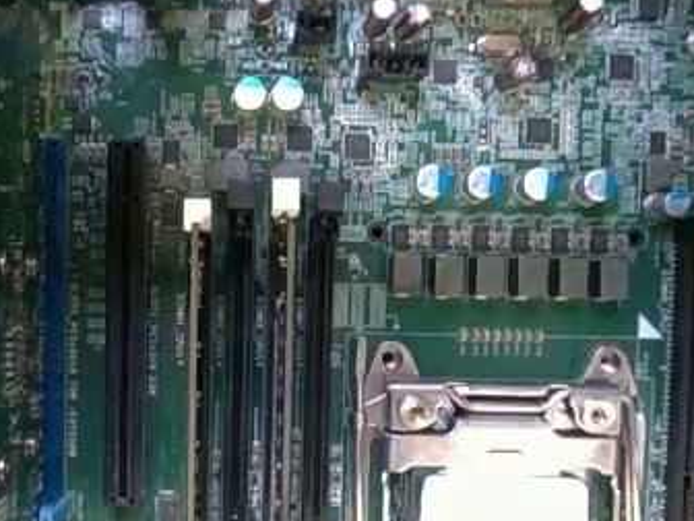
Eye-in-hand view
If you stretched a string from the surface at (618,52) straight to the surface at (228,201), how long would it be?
around 10.7 cm
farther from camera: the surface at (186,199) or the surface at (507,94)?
the surface at (507,94)
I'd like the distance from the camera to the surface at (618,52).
around 22.2 cm
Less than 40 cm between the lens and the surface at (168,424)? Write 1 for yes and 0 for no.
1
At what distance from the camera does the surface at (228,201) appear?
around 19.4 cm
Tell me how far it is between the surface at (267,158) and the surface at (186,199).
around 3.1 cm
